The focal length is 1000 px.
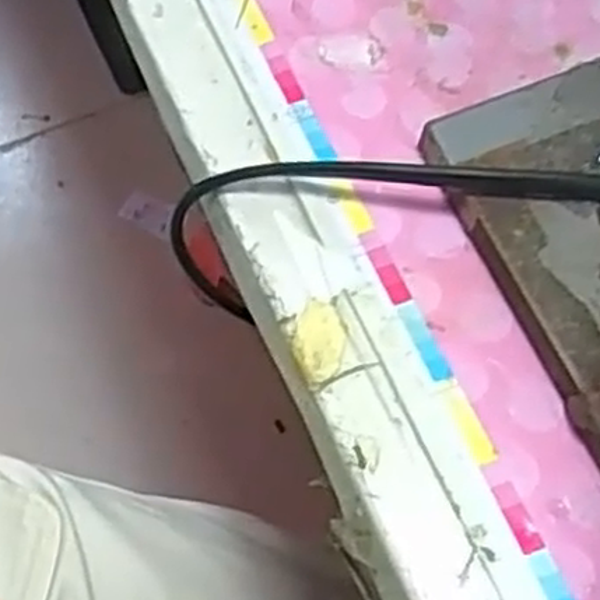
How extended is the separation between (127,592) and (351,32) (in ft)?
0.804

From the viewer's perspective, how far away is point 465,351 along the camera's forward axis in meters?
0.233

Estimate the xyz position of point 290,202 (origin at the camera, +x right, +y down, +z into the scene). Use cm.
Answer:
(-0.3, -2.4, 24.6)

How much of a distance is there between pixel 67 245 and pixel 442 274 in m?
0.891

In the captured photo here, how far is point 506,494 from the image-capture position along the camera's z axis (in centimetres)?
22.0

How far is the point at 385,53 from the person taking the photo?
0.264 meters

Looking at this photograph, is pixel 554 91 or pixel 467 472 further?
pixel 554 91

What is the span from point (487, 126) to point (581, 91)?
25mm

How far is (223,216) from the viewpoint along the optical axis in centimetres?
24.5

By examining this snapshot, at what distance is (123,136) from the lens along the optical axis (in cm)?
110.5

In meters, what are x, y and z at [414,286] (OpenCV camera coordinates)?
(0.026, -0.003, 0.238)

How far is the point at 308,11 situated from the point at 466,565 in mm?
146

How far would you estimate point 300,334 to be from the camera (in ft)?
0.761

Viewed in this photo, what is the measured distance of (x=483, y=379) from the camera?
0.230 meters

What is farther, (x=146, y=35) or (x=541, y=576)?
(x=146, y=35)

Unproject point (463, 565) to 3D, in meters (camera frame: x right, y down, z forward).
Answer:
(0.033, 0.054, 0.213)

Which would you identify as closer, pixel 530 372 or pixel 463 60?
pixel 530 372

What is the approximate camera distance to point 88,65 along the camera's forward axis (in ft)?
3.891

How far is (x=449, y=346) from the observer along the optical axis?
23.3 cm

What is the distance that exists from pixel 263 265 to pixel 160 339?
0.802m
